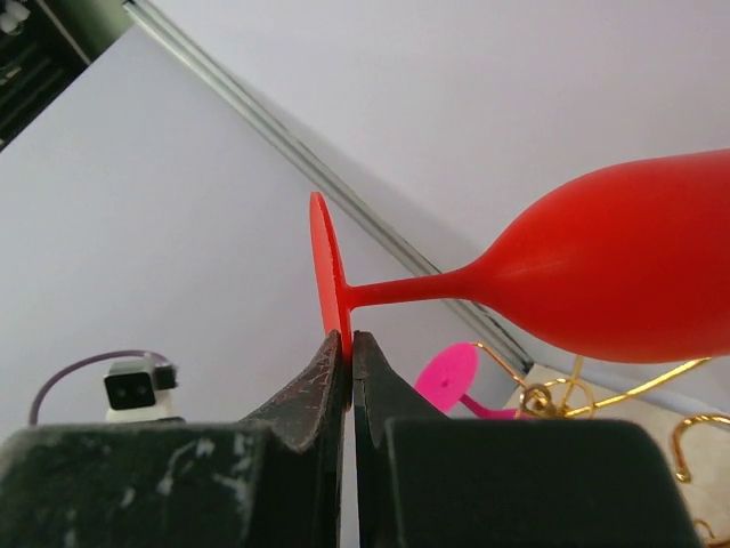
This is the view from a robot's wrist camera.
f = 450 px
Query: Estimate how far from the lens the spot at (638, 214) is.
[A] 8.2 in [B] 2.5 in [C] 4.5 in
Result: [C] 4.5 in
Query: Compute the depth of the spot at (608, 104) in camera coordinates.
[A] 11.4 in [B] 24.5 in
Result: [A] 11.4 in
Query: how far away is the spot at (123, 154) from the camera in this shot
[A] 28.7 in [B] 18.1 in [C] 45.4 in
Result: [A] 28.7 in
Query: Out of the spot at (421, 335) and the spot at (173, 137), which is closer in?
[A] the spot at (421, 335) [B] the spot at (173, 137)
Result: [B] the spot at (173, 137)
